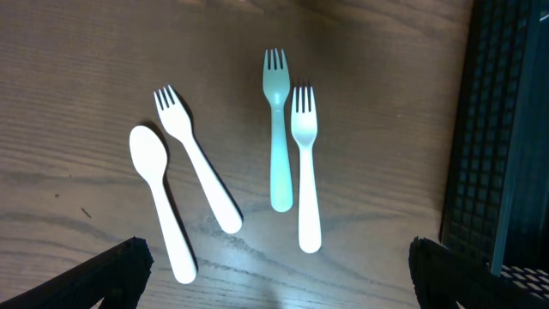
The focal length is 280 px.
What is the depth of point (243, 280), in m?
0.281
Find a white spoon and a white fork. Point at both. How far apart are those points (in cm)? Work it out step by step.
White spoon: pixel (149, 155), depth ≈ 27.1 cm
White fork: pixel (304, 108), depth ≈ 27.4 cm
Difference in the image plane ≈ 15.8 cm
Depth difference = 27.4 - 27.1 = 0.3 cm
Distance = √(difference in the image plane² + depth difference²) = √(15.8² + 0.3²) = 15.8 cm
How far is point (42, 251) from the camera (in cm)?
27.8
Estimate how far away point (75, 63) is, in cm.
27.5
